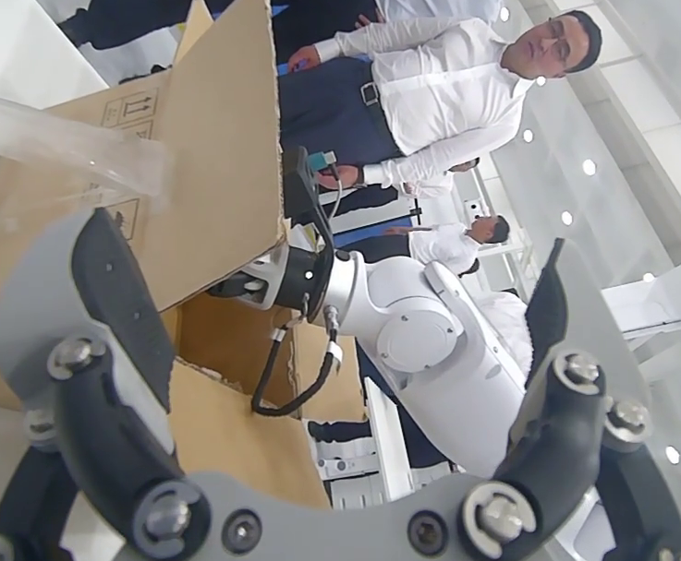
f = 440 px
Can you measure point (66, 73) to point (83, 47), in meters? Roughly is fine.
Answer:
I get 1.28 m.
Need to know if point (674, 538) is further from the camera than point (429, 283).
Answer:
Nope
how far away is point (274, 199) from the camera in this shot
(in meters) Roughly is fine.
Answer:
Point (274, 199) sits about 0.20 m away.
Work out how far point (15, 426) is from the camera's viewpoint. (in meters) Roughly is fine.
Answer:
The camera is 0.34 m from point (15, 426).
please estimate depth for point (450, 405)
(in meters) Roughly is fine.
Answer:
It's about 0.44 m away.
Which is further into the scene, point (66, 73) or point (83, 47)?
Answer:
Point (83, 47) sits farther back.
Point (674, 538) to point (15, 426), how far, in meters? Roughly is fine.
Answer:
That's roughly 0.41 m.
